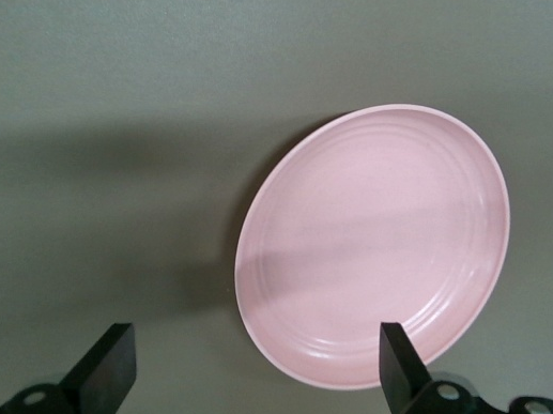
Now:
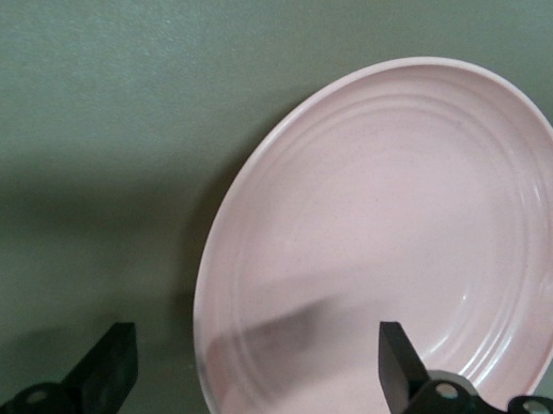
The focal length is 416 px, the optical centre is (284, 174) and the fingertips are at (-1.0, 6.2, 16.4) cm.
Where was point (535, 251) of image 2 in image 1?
[476, 240]
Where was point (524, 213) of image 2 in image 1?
[472, 212]
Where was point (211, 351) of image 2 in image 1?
[242, 266]
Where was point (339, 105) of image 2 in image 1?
[345, 128]
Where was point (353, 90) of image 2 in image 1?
[354, 121]
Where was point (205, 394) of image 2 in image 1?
[236, 291]
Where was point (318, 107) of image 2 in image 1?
[329, 131]
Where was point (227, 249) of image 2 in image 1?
[263, 210]
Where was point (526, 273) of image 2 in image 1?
[469, 254]
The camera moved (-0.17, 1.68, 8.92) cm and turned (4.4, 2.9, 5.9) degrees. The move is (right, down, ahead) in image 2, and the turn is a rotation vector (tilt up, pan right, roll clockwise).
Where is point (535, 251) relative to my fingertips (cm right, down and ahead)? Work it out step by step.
Match in image 1: (476, 240)
Lens distortion: small
Corrected for the turn = (476, 240) rotated by (-4.4, -2.9, -5.9) degrees = (461, 252)
Shift in x = 461 − 535 = -74 px
Pixels from centre = 461 − 284 = 177 px
Depth = (focal length × move right − pixels from centre × move ahead) / shift = (416 × (-0.17) − 177 × 8.92) / (-74) = (-70.72 − 1578.84) / (-74) = -1649.56 / (-74) = 22.3 cm
Right of the camera ≈ 13.6 cm
Down from the camera ≈ 4.2 cm
Offset = (right, down, depth) − fingertips = (13.6, 4.2, 22.3) − (-1.0, 6.2, 16.4) = (14.6, -2.0, 5.9) cm
Would the fingertips close on that exact spot? no
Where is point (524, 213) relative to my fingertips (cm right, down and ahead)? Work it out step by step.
Match in image 1: (472, 212)
Lens distortion: small
Corrected for the turn = (472, 212) rotated by (-4.4, -2.9, -5.9) degrees = (453, 225)
Shift in x = 453 − 524 = -71 px
Pixels from centre = 453 − 284 = 169 px
Depth = (focal length × move right − pixels from centre × move ahead) / shift = (416 × (-0.17) − 169 × 8.92) / (-71) = (-70.72 − 1507.48) / (-71) = -1578.2 / (-71) = 22.2 cm
Right of the camera = (x − centre x) × depth / focal length = (524 − 284) × 22.2 / 416 = 12.8 cm
Down from the camera = (y − centre y) × depth / focal length = (213 − 174) × 22.2 / 416 = 2.1 cm
Offset = (right, down, depth) − fingertips = (12.8, 2.1, 22.2) − (-1.0, 6.2, 16.4) = (13.8, -4.1, 5.8) cm
Would the fingertips close on that exact spot? no
